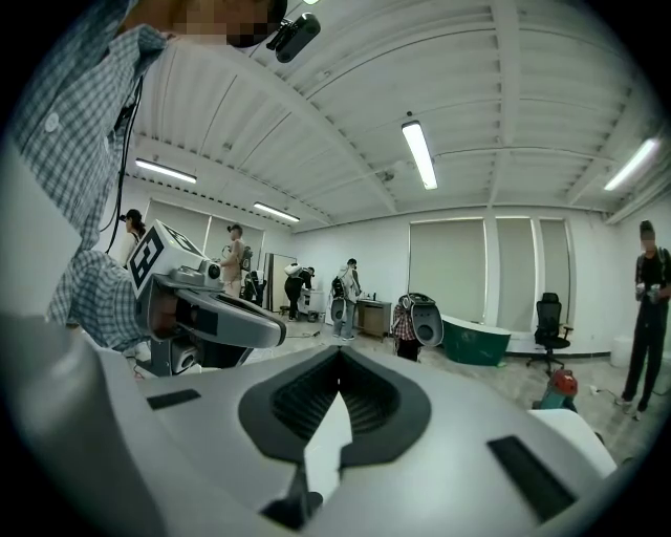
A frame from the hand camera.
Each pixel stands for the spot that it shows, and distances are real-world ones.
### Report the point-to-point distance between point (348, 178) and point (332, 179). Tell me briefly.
Around 0.31 m, point to point.

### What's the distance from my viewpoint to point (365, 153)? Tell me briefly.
I'd say 2.07 m.

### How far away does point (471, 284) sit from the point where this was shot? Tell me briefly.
Point (471, 284) sits about 2.41 m away.

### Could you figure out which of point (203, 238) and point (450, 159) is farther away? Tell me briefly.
Point (203, 238) is the farther one.

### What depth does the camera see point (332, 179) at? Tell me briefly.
I'd estimate 2.79 m.

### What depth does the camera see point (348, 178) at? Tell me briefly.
Around 2.68 m.

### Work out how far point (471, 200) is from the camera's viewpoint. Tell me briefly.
About 2.25 m.

